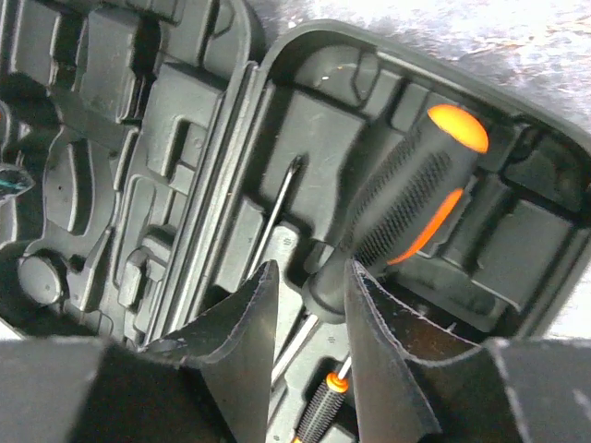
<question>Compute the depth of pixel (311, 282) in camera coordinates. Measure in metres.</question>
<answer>approximately 0.167 metres</answer>
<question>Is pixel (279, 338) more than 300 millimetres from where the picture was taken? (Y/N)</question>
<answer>N</answer>
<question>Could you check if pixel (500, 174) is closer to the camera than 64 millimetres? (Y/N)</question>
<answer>N</answer>
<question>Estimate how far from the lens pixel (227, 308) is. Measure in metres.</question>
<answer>approximately 0.098 metres</answer>
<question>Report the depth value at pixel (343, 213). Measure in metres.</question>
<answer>approximately 0.173 metres</answer>
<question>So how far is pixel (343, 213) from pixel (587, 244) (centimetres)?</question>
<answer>approximately 9.1 centimetres</answer>
